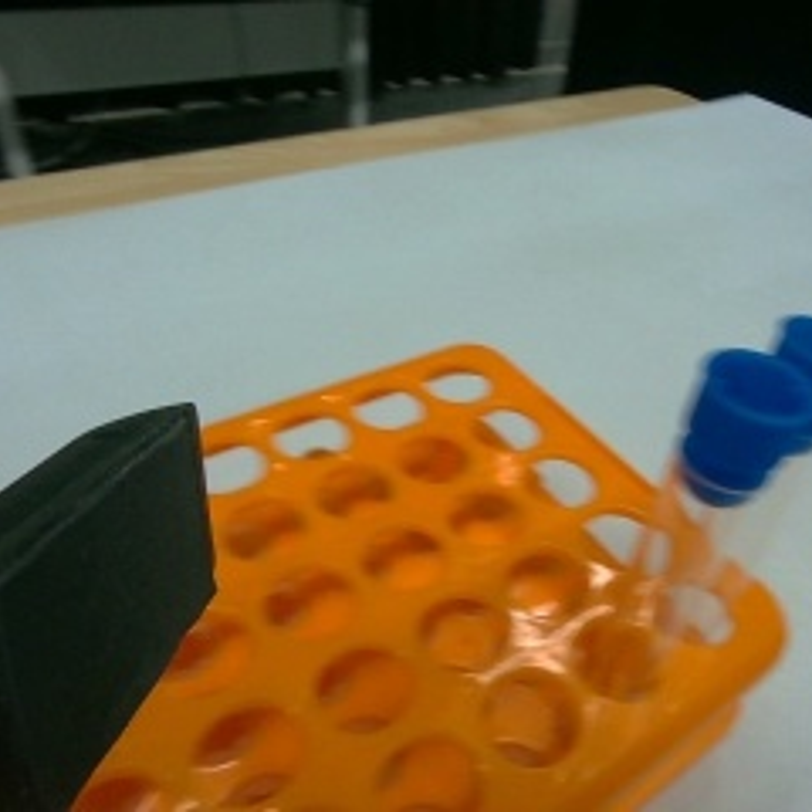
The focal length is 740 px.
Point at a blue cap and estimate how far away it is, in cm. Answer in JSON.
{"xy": [759, 400], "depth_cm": 10.5}
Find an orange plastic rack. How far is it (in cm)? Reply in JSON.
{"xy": [384, 681], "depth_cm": 14.1}
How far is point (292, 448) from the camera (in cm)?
19.4
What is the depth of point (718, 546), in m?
0.124
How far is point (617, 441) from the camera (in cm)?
27.2
